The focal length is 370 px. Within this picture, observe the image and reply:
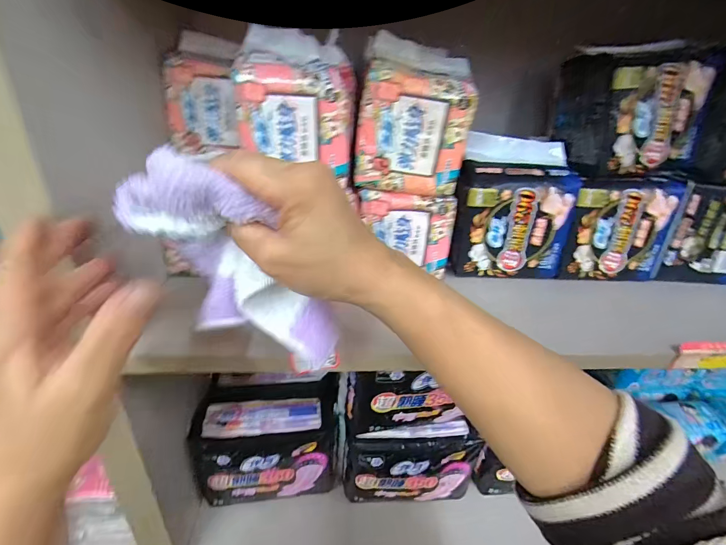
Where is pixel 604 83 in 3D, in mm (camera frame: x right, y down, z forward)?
(226, -177, 346)

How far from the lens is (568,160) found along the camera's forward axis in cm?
39.5

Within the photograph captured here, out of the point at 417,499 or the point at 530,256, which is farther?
the point at 417,499

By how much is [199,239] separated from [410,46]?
26.7 cm

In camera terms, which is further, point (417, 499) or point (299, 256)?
point (417, 499)

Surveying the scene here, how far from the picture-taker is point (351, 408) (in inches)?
17.25

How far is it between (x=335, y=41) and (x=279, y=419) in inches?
16.17

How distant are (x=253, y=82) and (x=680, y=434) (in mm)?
364

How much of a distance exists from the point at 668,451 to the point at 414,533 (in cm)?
39.8

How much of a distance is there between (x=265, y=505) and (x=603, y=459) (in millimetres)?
446

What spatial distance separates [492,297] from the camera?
655 millimetres

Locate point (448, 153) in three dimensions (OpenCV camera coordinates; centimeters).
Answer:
(7.6, -10.5, 32.8)

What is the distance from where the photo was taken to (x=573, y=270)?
0.41 metres

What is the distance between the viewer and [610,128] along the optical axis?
0.35m

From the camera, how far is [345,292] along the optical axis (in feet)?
0.68

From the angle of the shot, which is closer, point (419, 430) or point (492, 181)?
point (492, 181)

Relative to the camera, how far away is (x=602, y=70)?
34.7 cm

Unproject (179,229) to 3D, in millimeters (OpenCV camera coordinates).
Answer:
(-106, -25, 215)

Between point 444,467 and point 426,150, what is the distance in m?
0.38

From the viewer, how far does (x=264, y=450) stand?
1.434ft

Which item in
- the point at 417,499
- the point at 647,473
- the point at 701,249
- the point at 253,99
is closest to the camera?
the point at 647,473

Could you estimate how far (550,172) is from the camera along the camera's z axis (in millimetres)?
372

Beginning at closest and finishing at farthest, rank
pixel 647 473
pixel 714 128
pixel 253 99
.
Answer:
pixel 647 473 → pixel 253 99 → pixel 714 128
